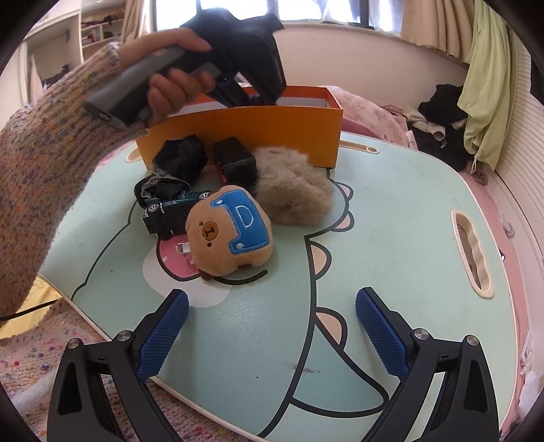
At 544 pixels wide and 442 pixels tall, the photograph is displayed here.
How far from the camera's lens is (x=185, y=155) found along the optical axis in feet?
0.568

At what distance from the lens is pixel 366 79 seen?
3.216 feet

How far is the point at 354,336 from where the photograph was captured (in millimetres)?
102

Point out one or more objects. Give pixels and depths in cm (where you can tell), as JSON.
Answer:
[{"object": "speckled knitted sleeve", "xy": [44, 163]}, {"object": "dark block", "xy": [235, 163], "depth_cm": 15.2}, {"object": "brown plush bear", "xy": [230, 231], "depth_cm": 11.3}, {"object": "table", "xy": [391, 204], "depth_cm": 17.7}, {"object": "furry tan pouch", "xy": [294, 187], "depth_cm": 13.2}, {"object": "dark green toy car", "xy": [170, 213], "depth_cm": 13.8}]

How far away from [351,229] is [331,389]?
11.7 cm

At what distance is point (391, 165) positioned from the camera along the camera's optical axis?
22.8cm

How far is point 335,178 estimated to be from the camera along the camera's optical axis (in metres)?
0.206

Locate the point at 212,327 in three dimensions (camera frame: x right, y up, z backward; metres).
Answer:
(-0.033, -0.056, -0.109)

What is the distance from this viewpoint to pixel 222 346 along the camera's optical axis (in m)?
0.102

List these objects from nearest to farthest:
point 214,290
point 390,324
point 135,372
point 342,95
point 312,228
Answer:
point 135,372 → point 390,324 → point 214,290 → point 312,228 → point 342,95

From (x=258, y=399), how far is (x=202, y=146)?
0.206 m

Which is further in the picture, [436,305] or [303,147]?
[303,147]

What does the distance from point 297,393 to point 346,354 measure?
0.034 m

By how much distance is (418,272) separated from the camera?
12.6cm

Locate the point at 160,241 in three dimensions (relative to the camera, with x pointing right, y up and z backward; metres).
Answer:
(-0.090, -0.008, -0.155)

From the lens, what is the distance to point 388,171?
0.714ft

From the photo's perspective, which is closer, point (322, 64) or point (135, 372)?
point (135, 372)

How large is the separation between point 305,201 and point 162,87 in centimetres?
13.5
